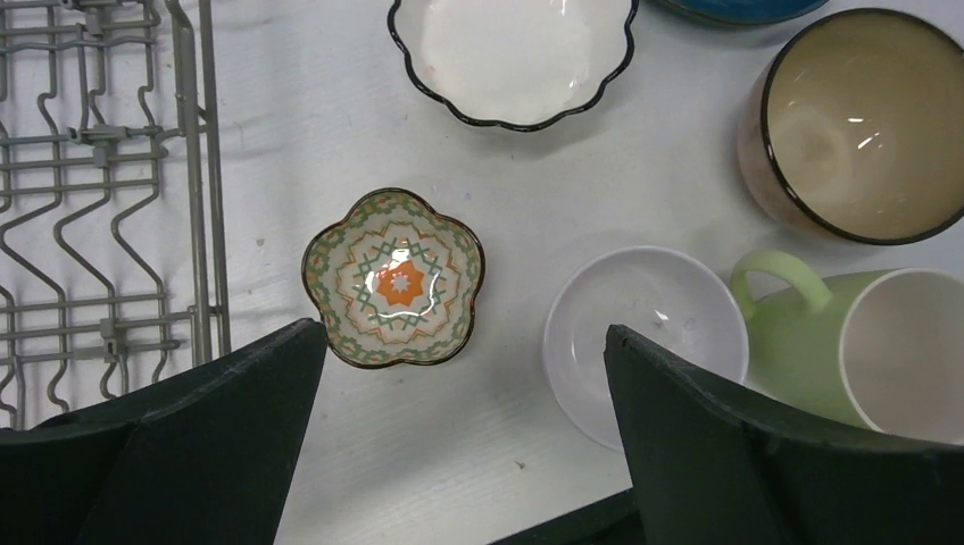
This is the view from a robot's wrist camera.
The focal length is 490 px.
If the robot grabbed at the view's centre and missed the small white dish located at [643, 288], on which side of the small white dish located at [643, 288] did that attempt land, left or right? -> left
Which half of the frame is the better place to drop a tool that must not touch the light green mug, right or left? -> left
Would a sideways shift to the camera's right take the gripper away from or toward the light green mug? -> toward
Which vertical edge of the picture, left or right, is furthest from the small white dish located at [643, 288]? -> left
